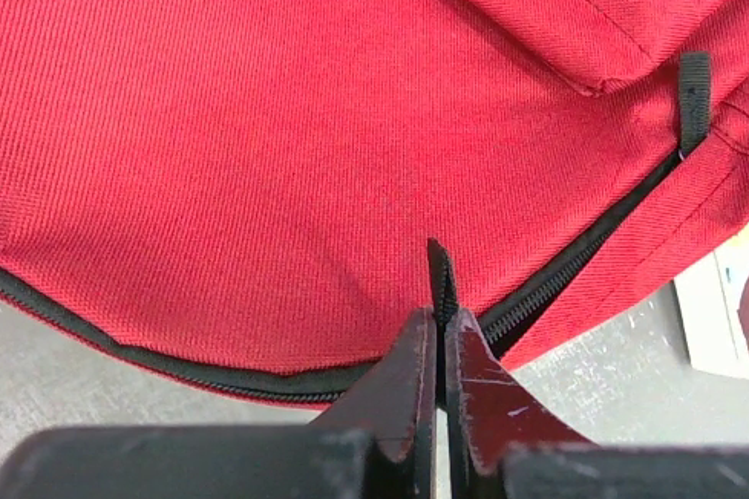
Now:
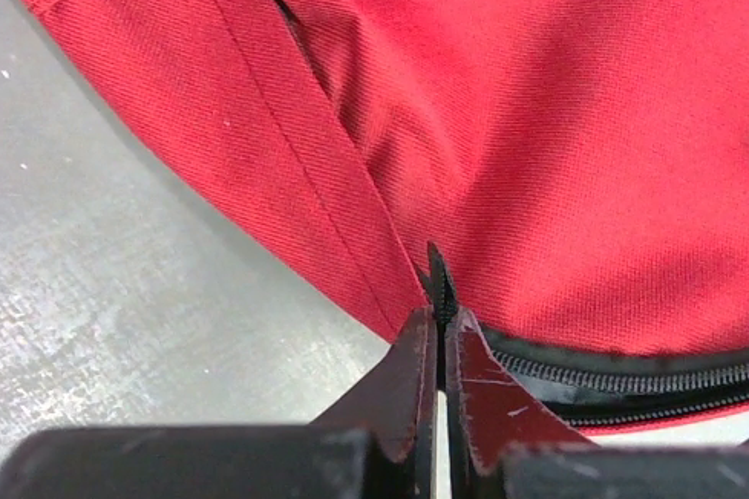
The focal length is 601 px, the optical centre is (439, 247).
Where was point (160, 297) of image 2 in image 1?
[107, 419]
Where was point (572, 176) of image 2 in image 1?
hidden
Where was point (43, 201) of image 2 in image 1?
[13, 338]
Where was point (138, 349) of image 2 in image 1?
hidden
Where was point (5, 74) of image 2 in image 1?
out of view
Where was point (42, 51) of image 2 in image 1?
hidden
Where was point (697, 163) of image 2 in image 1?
hidden
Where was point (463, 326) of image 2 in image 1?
on the gripper
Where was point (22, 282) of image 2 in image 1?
out of view
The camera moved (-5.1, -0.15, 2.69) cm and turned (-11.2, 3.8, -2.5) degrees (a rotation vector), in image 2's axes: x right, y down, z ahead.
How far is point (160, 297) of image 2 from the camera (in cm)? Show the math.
Same point in image 1: (107, 419)
Lens distortion: small
Without the rotation = (107, 419) rotated by (11.2, -3.8, 2.5) degrees = (61, 286)
Parallax in x = 61 - 160 = -99 px
Pixels from centre = 61 - 439 = -378 px
Depth = (focal length × move right - pixels from centre × move ahead) / parallax = (601 × (-5.1) - (-378) × 2.69) / (-99) = (-3065.1 - (-1016.82)) / (-99) = -2048.28 / (-99) = 20.7 cm
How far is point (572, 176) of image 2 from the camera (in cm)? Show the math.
Same point in image 1: hidden, so can't triangulate
Estimated depth ≈ 18.1 cm
